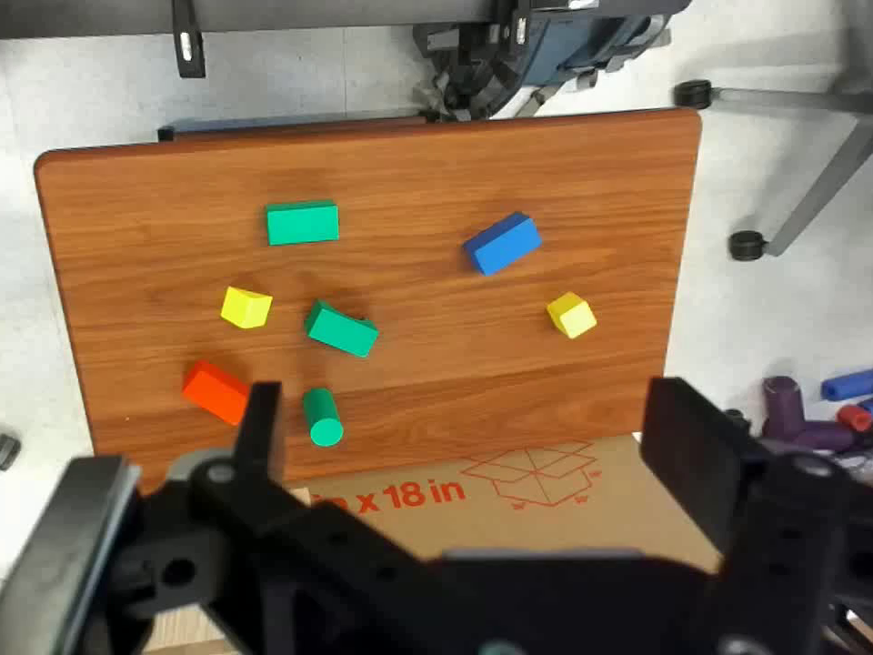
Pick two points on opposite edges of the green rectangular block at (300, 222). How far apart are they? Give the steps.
True size ≈ 6.0 cm
Opposite edges: (268, 225), (337, 219)
Size in pixels = √((337 - 268)² + (225 - 219)²) = 69 px
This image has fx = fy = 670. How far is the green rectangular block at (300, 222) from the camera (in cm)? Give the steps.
Depth = focal length · true size / size in pixels = 670 · 6.0 / 69 = 58.3 cm
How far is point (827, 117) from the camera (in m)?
1.581
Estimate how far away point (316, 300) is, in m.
0.629
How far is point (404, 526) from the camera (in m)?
0.684
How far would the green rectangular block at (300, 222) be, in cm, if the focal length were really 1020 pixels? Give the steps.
Depth = focal length · true size / size in pixels = 1020 · 6.0 / 69 = 88.7 cm
